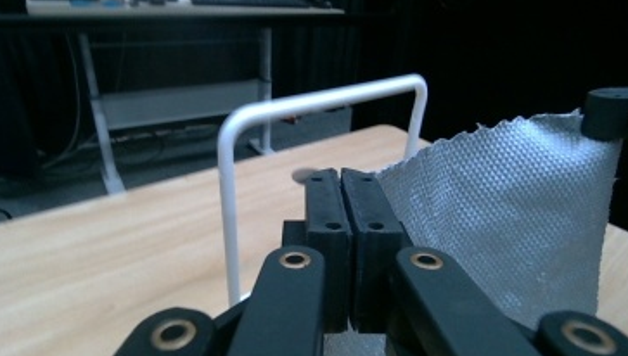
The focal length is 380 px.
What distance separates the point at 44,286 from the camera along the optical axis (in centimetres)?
31.6

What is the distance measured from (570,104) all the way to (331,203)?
1242mm

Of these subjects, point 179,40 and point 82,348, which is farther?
point 179,40

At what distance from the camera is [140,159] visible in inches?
70.50

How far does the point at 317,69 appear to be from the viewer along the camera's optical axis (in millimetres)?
2454

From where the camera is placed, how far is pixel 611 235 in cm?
45.4

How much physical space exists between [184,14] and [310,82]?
4.984 ft

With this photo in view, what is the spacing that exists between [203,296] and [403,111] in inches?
52.02

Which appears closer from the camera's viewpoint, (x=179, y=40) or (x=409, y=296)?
(x=409, y=296)

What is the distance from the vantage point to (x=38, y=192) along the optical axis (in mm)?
1497

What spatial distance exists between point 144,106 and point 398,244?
66.20 inches

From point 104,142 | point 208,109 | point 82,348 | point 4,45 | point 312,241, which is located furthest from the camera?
point 208,109

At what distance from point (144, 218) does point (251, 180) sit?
0.470 feet

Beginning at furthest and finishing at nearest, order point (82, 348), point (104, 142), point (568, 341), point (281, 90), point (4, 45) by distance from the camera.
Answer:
1. point (281, 90)
2. point (104, 142)
3. point (4, 45)
4. point (82, 348)
5. point (568, 341)

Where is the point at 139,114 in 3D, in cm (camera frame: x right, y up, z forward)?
(-74.0, 26.7, 156.2)

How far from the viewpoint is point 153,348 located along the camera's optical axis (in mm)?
52

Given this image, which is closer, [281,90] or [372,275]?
[372,275]

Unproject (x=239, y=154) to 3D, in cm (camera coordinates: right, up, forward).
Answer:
(-38.5, 12.0, 193.1)

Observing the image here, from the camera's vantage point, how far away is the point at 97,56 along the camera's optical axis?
1623 millimetres

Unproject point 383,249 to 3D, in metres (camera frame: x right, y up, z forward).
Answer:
(0.014, -0.015, 0.079)

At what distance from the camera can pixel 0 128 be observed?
1.256 meters

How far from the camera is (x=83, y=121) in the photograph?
172.2 centimetres

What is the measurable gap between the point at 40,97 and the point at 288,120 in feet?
4.330
